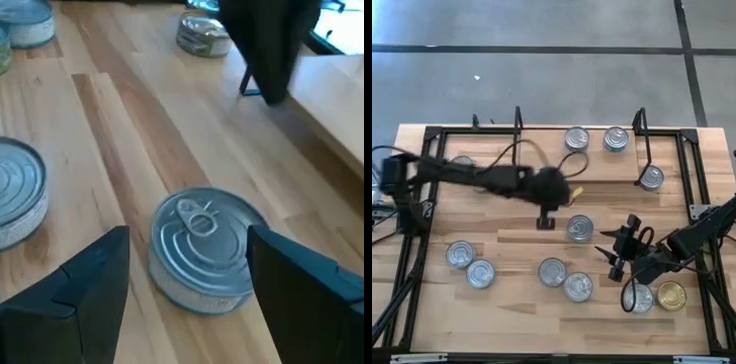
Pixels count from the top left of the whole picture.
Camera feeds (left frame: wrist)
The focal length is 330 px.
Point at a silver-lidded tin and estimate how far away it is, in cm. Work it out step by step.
Pixel: (205, 246)
Opposite edges: (191, 310), (216, 188)
Size in the image = √((216 − 191)² + (310 − 188)²) = 125 px
Real size ≈ 8.9 cm
Distance from the camera = focal length × real size / size in the image = 330 × 8.9 / 125 = 23.5 cm
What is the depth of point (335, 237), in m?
0.281
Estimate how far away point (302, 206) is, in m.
0.299
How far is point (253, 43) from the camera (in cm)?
20.7
